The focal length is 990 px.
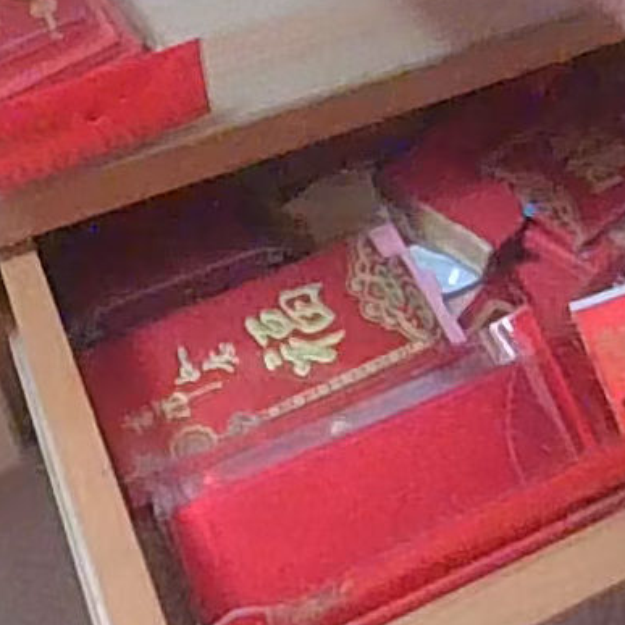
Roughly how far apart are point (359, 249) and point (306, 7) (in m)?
0.13

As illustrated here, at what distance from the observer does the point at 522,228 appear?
545 millimetres

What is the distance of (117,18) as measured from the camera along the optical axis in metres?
0.39

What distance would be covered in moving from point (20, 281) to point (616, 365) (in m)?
0.27

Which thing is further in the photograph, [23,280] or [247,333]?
[247,333]

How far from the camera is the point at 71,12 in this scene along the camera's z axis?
0.39 m

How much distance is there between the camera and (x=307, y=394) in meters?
0.49

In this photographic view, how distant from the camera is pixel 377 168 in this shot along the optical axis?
56.5 centimetres

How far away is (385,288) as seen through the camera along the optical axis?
20.62 inches

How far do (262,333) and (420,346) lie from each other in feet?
0.26

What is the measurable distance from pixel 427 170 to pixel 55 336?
0.834 feet

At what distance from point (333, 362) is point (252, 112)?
5.44 inches

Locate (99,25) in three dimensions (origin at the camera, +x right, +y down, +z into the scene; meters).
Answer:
(-0.086, -0.116, 0.386)

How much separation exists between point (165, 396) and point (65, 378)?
11.3 cm

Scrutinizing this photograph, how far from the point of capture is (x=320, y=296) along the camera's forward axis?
0.52 meters

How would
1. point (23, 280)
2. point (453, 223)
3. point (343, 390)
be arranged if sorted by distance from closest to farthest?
point (23, 280) < point (343, 390) < point (453, 223)

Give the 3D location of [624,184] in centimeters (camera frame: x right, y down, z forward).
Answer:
(17.2, -7.1, 54.5)

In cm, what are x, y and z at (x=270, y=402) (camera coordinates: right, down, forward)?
(-2.1, 4.3, 49.4)

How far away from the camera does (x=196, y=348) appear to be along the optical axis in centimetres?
50.9

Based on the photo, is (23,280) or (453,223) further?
(453,223)

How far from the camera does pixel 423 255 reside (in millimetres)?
550

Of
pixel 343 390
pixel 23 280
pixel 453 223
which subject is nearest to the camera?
pixel 23 280
